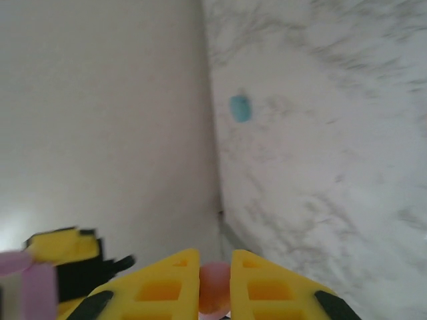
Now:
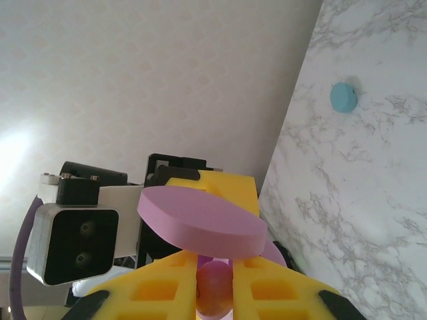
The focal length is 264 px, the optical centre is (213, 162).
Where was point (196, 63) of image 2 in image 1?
[118, 118]
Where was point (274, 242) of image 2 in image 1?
hidden
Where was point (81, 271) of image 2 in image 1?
moved
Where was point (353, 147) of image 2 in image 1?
[260, 149]
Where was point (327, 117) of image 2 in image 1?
[239, 127]
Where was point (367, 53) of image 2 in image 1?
[242, 65]
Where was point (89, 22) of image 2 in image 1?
[7, 120]
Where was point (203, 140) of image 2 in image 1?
[153, 181]
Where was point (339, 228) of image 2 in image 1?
[277, 225]
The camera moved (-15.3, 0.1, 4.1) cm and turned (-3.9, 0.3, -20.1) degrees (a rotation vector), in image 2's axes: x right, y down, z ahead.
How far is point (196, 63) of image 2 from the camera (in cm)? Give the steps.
Match in image 1: (118, 118)
Lens distortion: small
Without the rotation = (118, 118) rotated by (3.9, -0.3, 20.1) degrees = (139, 69)
Parallax in x = 139 - 196 = -57 px
Pixels from centre = 139 - 213 = -74 px
Depth = (focal length · move right - pixels from centre · move ahead) / parallax = (264 · (-15.3) - (-74) · 4.1) / (-57) = (-4039.2 - (-303.4)) / (-57) = -3735.8 / (-57) = 65.5 cm
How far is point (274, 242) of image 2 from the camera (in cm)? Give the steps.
Match in image 1: hidden, so can't triangulate
Depth by eye ≈ 66.1 cm
